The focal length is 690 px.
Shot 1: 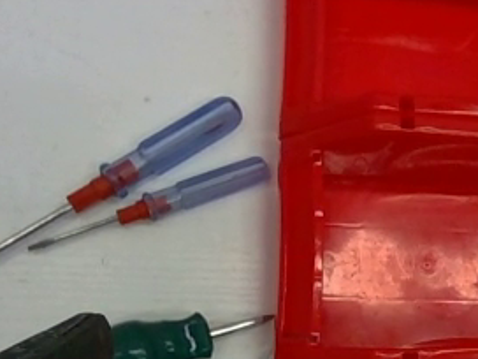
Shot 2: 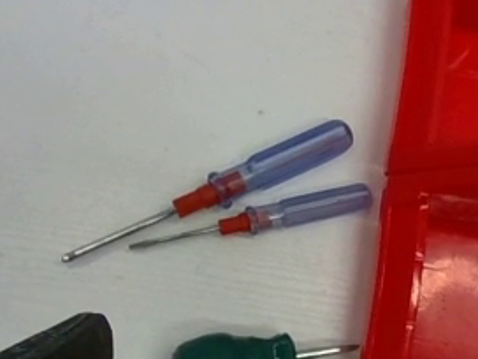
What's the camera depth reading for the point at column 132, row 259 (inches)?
Roughly 14.1 inches
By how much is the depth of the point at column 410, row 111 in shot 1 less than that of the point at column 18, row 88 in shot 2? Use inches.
2.2 inches
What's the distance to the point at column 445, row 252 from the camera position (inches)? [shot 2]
Roughly 14.4 inches
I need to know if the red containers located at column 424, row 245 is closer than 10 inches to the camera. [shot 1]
No
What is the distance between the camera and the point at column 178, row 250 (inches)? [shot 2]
Roughly 14.2 inches
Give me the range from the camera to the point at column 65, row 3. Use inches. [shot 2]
Roughly 15.4 inches
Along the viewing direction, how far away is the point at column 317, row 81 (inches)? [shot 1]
Roughly 14.1 inches
